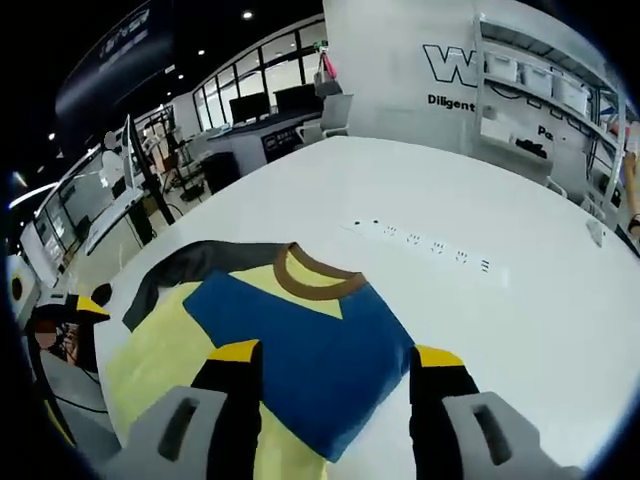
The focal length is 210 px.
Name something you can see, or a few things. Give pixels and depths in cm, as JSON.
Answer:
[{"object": "dark sleeve", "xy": [190, 266], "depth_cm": 31.6}, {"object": "collar", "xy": [315, 280], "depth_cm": 27.8}, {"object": "folded blue sleeve", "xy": [310, 345], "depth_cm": 21.0}]

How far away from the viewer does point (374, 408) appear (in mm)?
153

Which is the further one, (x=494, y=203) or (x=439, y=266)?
(x=494, y=203)

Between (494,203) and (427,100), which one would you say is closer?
(494,203)

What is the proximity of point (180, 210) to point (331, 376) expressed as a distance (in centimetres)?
315.9

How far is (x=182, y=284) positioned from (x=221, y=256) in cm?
9.0

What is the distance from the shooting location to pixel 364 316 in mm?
231

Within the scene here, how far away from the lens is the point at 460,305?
0.732ft

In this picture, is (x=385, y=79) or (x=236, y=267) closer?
(x=236, y=267)

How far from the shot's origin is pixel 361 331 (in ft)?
0.71

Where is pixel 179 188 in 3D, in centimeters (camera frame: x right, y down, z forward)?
(-301.0, -122.8, 323.0)

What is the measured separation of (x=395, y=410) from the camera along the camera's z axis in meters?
0.15

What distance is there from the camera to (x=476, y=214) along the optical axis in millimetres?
357

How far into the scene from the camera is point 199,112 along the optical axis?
4.26m

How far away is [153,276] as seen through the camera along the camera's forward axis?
303 mm

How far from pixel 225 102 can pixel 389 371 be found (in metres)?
5.93

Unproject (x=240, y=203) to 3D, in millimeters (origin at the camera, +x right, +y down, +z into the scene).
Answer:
(-233, -120, 492)

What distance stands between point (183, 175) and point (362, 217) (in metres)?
4.36
